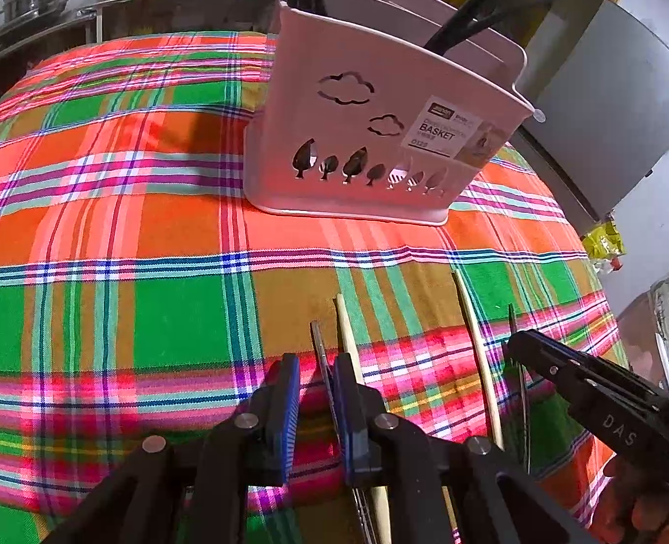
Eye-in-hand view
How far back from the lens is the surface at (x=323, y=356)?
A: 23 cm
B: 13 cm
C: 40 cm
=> B
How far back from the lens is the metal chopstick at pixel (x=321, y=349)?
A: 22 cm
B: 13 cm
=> B
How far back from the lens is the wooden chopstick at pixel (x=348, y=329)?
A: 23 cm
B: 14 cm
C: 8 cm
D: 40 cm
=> B
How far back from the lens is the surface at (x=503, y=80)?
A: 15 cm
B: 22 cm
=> A
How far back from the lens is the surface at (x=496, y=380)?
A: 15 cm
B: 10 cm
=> A
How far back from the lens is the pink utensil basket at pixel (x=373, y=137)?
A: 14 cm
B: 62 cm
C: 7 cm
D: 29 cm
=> A
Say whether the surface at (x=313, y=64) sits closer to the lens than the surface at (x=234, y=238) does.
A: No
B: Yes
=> B
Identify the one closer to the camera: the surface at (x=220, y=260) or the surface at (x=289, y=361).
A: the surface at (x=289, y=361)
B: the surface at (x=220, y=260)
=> A
